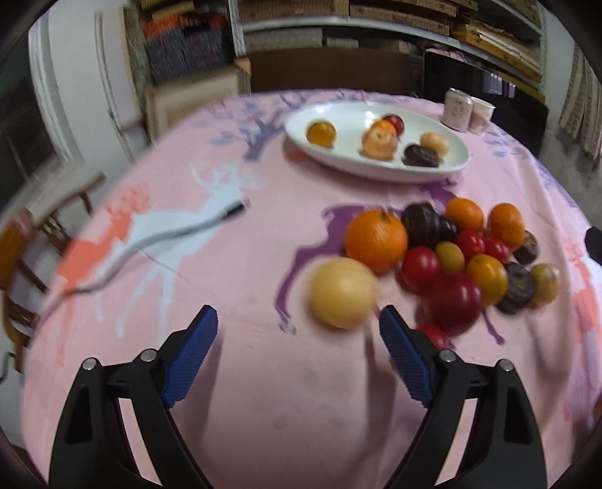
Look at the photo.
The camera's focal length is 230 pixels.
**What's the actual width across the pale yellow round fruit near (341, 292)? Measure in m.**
0.041 m

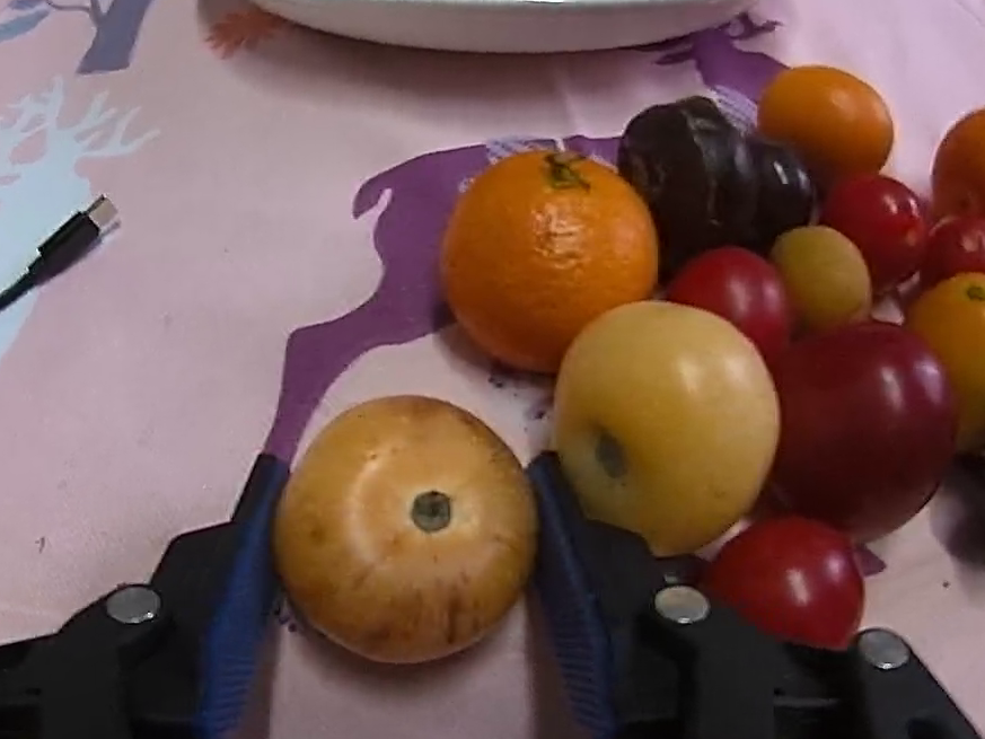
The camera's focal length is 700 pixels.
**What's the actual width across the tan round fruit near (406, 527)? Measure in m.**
0.041 m

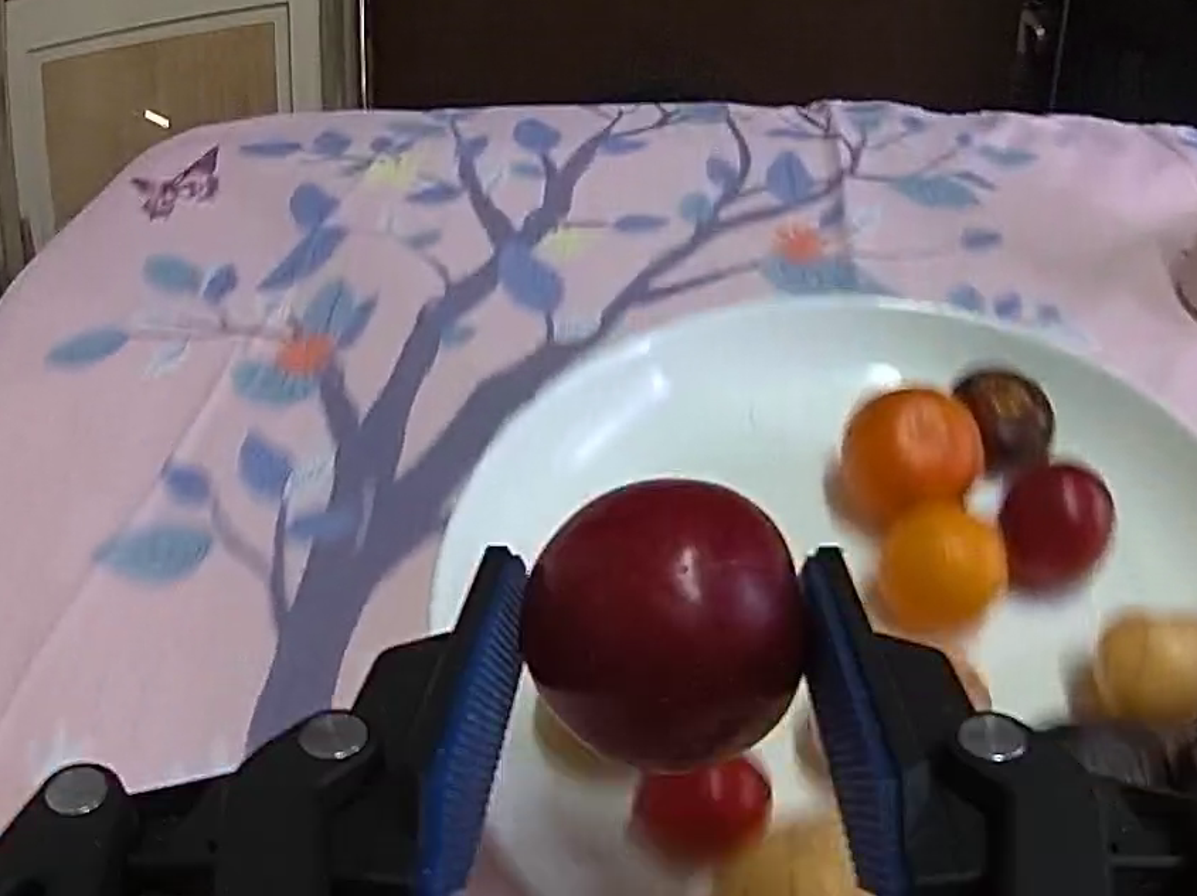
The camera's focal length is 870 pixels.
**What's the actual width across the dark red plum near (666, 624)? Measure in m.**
0.037 m

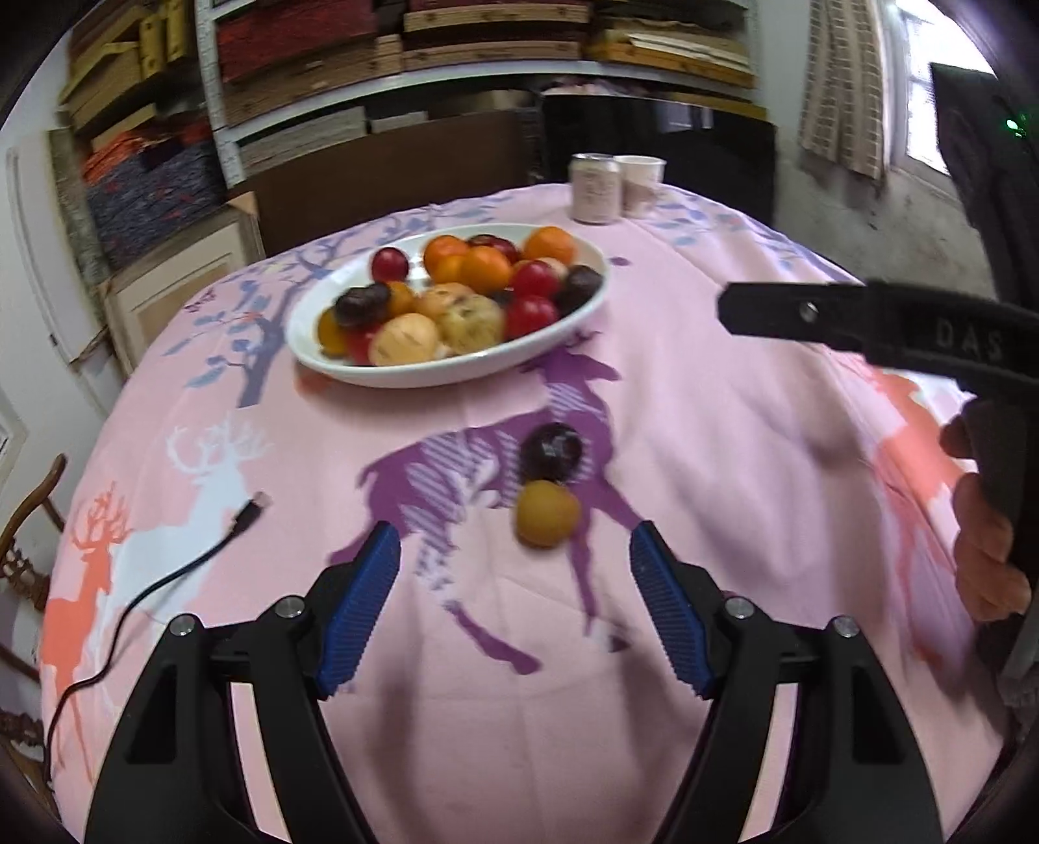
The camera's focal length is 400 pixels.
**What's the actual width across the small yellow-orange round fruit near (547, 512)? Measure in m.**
0.028 m

